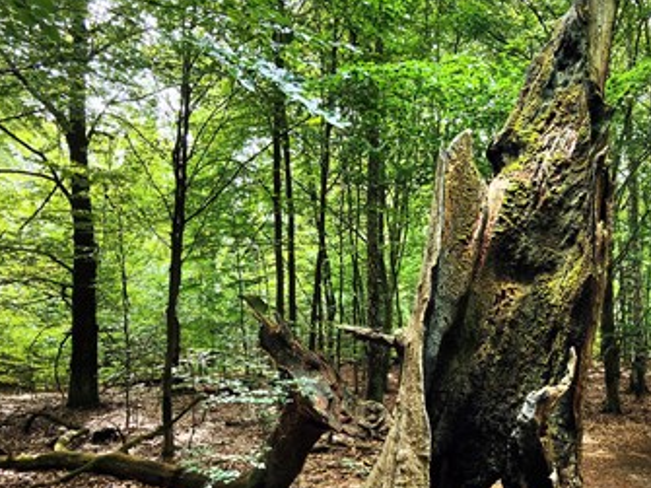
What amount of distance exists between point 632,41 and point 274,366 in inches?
502

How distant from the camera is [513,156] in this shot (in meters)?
4.66

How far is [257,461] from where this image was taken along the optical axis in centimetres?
641

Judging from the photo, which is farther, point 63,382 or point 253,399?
point 63,382

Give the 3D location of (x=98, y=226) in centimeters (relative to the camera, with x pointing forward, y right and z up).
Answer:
(1207, -487, 28)

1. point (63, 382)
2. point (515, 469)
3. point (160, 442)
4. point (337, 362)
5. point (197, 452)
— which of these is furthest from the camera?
point (63, 382)

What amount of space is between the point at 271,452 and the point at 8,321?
1139cm

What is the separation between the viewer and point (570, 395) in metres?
3.77

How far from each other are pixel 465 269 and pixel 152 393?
12.3 metres

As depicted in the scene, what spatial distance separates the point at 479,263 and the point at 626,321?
13.3 m

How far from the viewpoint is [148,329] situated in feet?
31.6

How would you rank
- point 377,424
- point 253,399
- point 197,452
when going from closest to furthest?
point 253,399
point 197,452
point 377,424

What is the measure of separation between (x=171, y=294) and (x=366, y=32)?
21.1ft

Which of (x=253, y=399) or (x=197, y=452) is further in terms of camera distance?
(x=197, y=452)

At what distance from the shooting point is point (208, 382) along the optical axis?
643 cm

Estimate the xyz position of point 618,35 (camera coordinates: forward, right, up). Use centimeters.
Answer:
(1340, 815, 570)

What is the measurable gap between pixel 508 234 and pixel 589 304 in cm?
91

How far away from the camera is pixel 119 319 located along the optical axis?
12131mm

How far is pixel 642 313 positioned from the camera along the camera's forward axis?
41.5ft

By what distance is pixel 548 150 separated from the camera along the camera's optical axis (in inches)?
172

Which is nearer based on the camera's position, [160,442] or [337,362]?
[160,442]

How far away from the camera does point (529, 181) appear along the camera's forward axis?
14.0 feet

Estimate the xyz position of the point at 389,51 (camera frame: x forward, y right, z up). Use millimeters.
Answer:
(11431, 1513, 4154)
